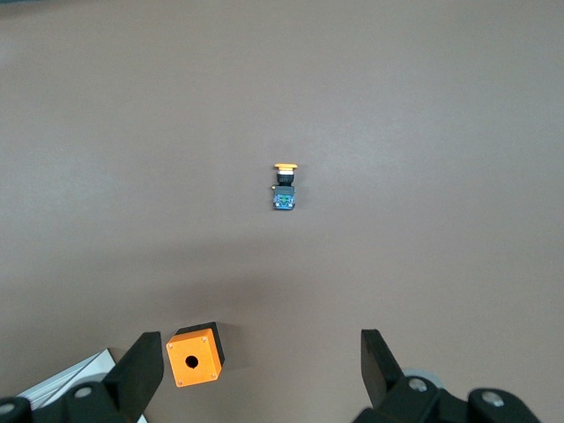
**How far off is point (196,144) from whoever took this picture? I need it in m. Leave out the unit.**
0.60

**Now find how far point (18,321) is from point (472,55). I need it in m. Leave out the unit.**
0.94

**I want to know how far point (18,321) is from the camera. I need it in m. Leave out the unit.**
0.63

**i need the depth for point (302,86)
I need it in m. Leave out the unit.**
0.58

**How far back from the lens is point (417,290)? I need it in m. Leave out the unit.**
0.60

**Point (201,191): more than 0.3m from the lens or not? Return a boolean.**
True

**Estimate the camera's range to point (443,217). I need it in m. Leave out the unit.**
0.59

